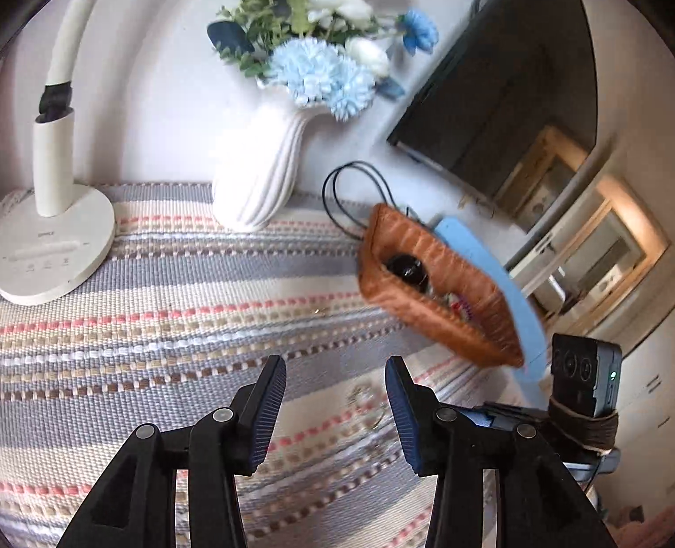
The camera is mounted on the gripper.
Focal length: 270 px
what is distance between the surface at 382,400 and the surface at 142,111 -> 0.410 m
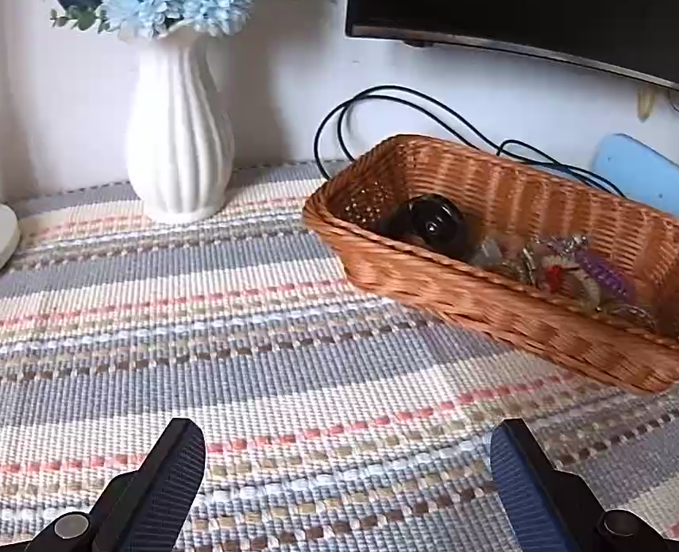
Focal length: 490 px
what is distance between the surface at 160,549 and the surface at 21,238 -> 0.404 m
